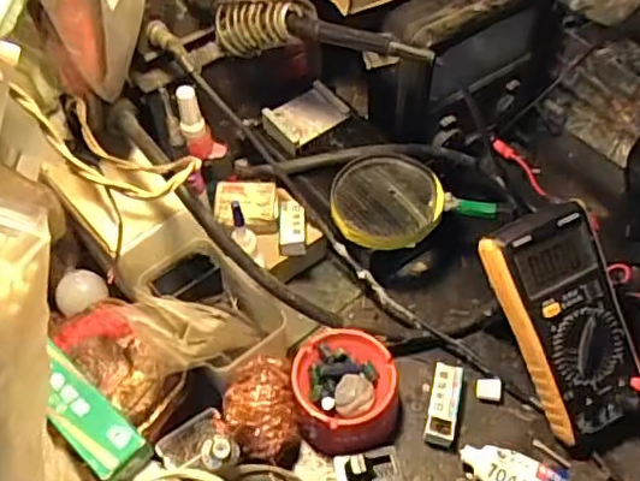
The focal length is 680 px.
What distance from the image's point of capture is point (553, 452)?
1.686 ft

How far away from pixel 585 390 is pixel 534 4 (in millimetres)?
328

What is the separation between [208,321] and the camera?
51.0cm

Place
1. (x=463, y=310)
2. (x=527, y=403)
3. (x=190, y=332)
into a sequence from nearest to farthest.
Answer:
(x=190, y=332) → (x=527, y=403) → (x=463, y=310)

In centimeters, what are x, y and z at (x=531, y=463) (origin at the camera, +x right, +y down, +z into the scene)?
(15.4, 16.3, 49.3)

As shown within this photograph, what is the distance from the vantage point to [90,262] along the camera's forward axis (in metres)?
0.634

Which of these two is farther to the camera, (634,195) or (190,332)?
(634,195)

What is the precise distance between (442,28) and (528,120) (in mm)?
196

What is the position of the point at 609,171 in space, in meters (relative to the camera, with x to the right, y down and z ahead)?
(0.303, -0.072, 0.707)

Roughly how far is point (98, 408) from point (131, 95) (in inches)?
10.58

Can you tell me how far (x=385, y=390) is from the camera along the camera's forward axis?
0.525 m

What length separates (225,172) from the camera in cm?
60.3

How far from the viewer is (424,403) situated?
0.544 metres

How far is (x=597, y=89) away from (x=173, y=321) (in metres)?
0.457

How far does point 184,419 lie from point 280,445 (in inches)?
3.17

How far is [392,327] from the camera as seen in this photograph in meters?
0.596

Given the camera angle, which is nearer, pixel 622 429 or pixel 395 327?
pixel 622 429

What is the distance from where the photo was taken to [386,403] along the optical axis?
49.9 centimetres

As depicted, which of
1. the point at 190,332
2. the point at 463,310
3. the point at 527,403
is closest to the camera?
the point at 190,332

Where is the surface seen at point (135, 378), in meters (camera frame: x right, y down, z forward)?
(-0.136, 0.101, 0.496)

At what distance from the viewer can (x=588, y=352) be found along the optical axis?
1.641ft

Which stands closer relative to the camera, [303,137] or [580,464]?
[580,464]

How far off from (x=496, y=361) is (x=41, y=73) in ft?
1.504
